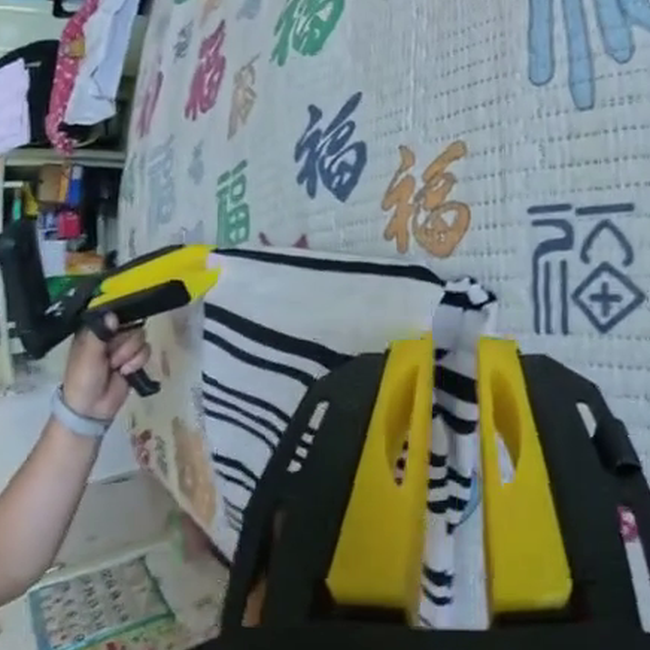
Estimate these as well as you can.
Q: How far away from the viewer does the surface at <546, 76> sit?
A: It's roughly 13.1 cm from the lens.
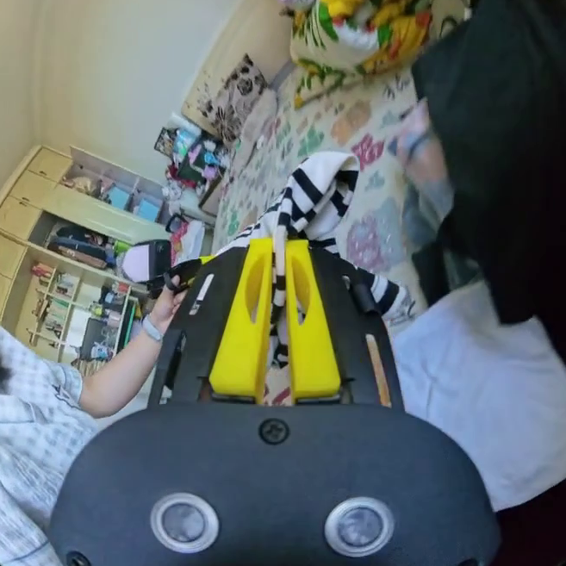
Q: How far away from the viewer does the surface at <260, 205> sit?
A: It's roughly 83.9 cm from the lens.
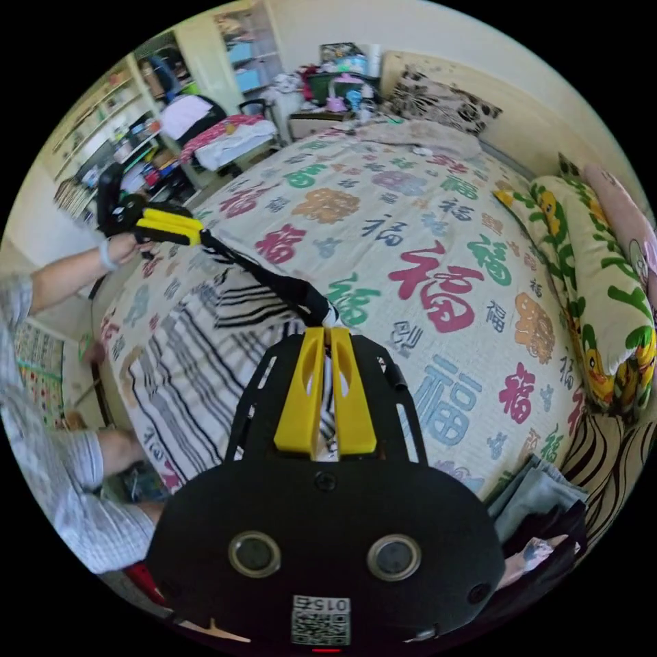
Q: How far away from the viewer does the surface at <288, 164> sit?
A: It's roughly 46.7 cm from the lens.
